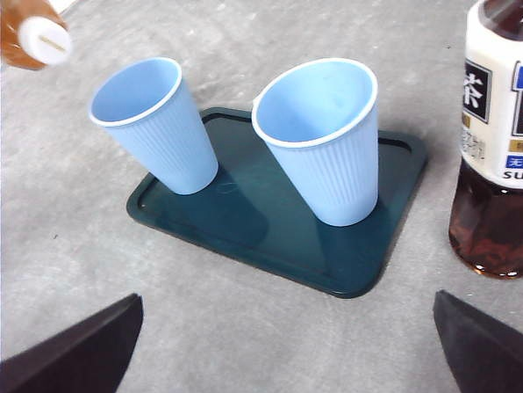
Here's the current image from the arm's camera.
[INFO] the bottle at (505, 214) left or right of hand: Right.
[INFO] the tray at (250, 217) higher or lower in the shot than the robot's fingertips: Higher.
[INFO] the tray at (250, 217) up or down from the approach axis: Down.
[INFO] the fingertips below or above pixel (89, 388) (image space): Above.
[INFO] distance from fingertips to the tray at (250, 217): 228 millimeters.
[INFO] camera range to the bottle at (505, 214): 208 millimeters.
